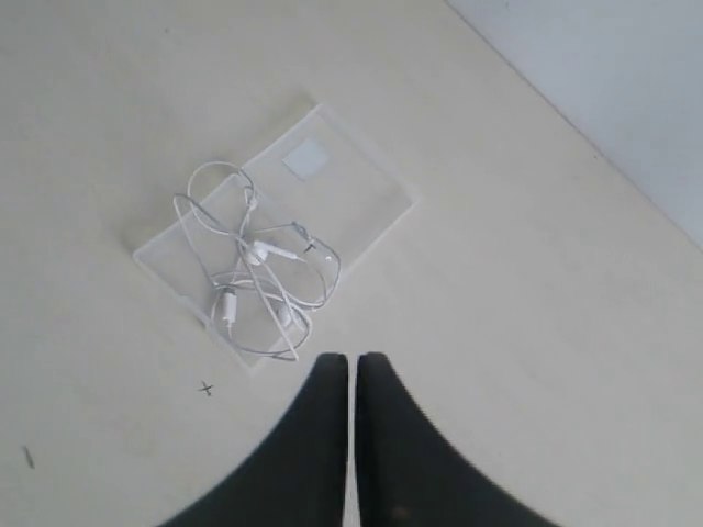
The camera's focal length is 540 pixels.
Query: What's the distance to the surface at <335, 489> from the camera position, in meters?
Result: Close to 0.071 meters.
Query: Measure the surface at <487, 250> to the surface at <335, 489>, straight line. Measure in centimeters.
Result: That's roughly 38.0 centimeters.
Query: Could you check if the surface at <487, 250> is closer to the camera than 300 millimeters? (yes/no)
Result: No.
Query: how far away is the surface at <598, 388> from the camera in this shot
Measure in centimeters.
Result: I'd say 41.2 centimeters.
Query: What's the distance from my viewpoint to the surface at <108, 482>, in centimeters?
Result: Somewhere near 32.9 centimeters.
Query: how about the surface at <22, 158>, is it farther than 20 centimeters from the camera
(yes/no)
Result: Yes.
